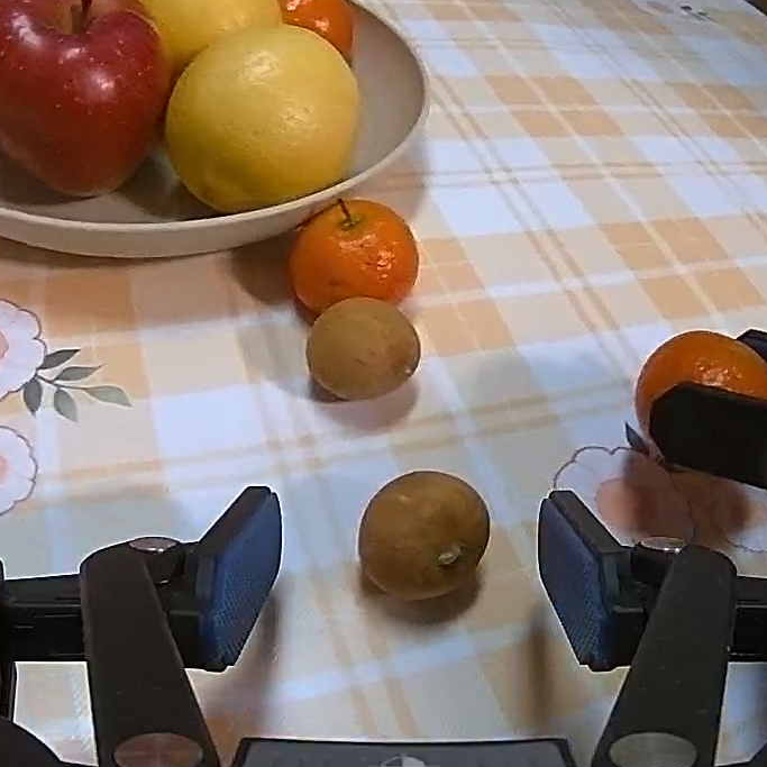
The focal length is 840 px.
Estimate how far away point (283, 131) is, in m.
0.22
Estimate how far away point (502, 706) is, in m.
0.16
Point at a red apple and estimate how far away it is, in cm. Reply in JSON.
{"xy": [70, 78], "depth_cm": 20.8}
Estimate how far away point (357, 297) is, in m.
0.22
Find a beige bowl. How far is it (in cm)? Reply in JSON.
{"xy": [82, 230], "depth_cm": 20.4}
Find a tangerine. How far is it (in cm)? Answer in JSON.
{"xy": [700, 356], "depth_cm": 18.4}
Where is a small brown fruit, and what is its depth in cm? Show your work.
Location: (425, 529)
Endpoints: (358, 535), (489, 535)
Apparent size = 489 - 358 = 131 px
Real size ≈ 2.7 cm
Depth = focal length * real size / apparent size = 840 * 2.7 / 131 = 17.3 cm
